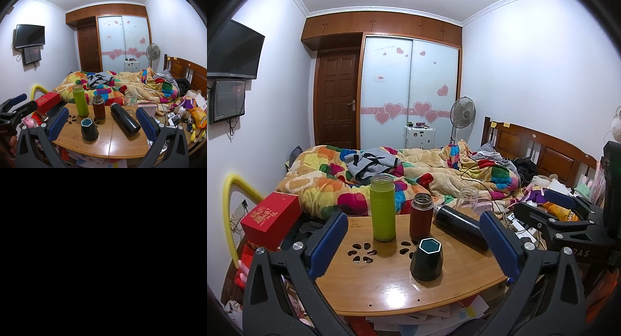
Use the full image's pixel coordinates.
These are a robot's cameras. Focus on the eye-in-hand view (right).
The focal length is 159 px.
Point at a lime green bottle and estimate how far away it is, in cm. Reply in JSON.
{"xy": [383, 208], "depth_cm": 36.1}
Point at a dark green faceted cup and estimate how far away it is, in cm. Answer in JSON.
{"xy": [426, 259], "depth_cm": 27.2}
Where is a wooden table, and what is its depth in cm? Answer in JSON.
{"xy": [388, 289], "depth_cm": 25.8}
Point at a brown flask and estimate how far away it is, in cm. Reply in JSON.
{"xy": [421, 216], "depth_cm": 38.9}
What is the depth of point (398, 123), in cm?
230.8
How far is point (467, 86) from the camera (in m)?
2.081
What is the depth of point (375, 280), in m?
0.278
